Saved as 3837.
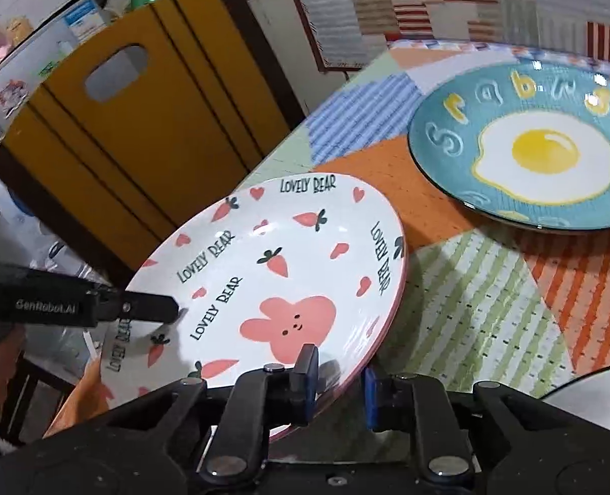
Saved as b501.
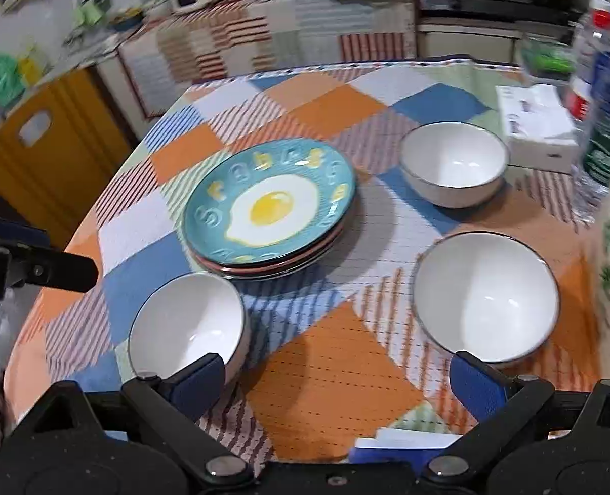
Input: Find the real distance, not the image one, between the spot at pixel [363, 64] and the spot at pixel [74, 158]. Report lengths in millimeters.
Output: 659
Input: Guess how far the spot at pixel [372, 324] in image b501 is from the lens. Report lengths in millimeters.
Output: 333
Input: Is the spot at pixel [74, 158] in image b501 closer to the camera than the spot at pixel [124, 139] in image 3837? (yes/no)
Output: No.
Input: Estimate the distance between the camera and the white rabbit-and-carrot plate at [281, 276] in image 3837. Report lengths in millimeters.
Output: 215
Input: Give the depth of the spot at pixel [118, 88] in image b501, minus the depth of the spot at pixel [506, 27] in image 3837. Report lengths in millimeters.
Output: 809
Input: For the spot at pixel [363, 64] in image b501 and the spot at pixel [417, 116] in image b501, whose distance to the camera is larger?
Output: spot at pixel [363, 64] in image b501
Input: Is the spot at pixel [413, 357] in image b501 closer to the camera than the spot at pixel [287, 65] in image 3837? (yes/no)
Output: Yes.
